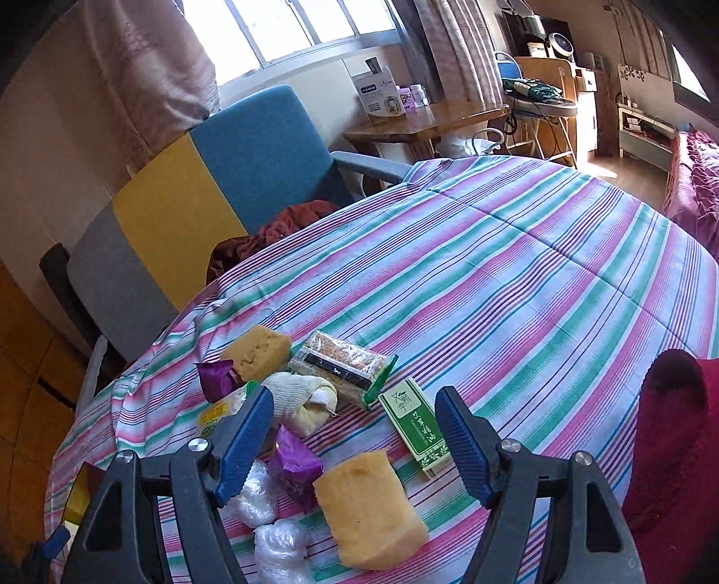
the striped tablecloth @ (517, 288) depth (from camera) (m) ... 0.253
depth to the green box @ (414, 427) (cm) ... 17.6
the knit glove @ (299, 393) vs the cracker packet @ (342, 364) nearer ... knit glove
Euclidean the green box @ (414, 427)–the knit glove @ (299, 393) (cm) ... 9.6
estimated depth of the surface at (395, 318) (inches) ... 11.4
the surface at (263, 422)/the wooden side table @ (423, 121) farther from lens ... wooden side table @ (423, 121)
